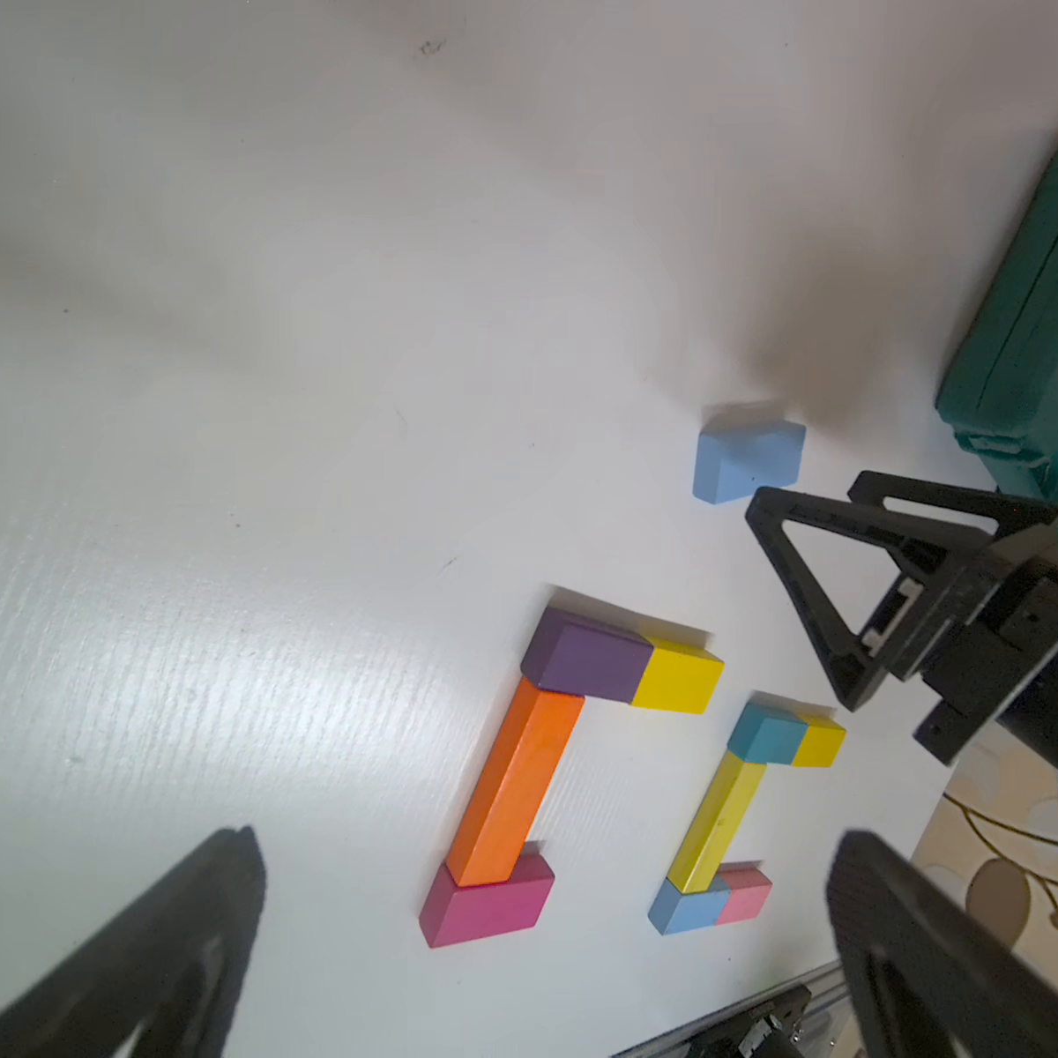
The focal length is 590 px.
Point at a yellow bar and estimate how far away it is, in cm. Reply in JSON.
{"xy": [733, 784], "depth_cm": 36.2}
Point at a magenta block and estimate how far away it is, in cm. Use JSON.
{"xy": [469, 912], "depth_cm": 26.1}
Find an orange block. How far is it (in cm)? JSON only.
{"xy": [533, 736], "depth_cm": 25.2}
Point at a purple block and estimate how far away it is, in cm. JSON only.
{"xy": [586, 659], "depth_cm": 25.3}
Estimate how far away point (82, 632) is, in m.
0.16
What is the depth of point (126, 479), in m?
0.15
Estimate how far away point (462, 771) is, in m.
0.25
